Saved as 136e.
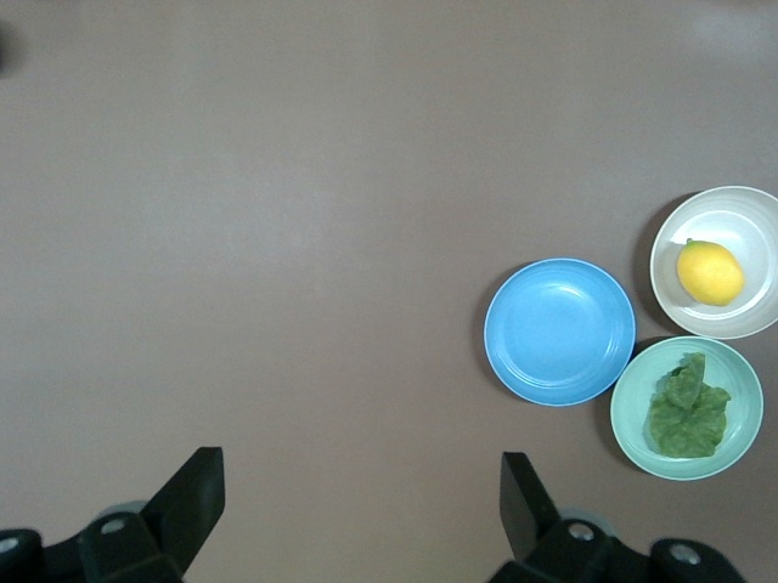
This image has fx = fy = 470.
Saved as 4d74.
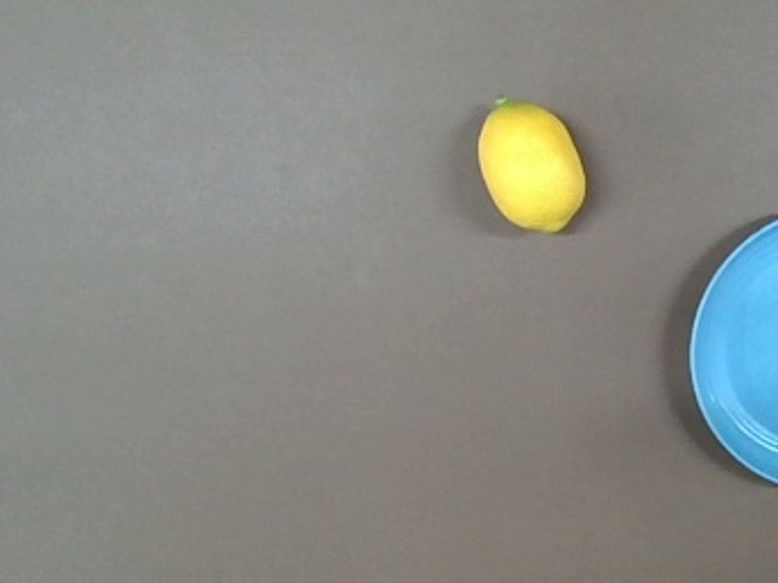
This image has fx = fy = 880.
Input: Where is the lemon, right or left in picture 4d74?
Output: right
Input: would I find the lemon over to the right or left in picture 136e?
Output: right
